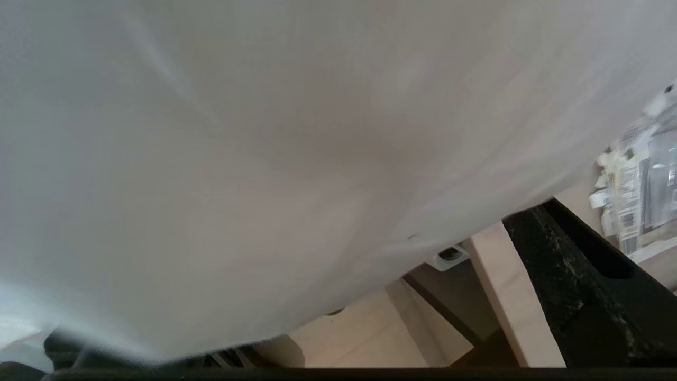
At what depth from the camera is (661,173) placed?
0.30 m

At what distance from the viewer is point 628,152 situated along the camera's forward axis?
0.29 metres

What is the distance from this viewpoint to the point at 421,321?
92.4 cm

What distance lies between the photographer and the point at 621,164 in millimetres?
294

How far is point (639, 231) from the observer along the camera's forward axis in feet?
1.04

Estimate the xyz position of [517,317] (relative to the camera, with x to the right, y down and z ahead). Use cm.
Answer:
(16.7, 11.9, 31.5)

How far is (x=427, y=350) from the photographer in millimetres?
958

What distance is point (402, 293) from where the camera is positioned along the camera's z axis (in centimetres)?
88.1

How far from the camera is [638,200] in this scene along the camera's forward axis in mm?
306

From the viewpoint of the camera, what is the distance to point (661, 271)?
354 mm
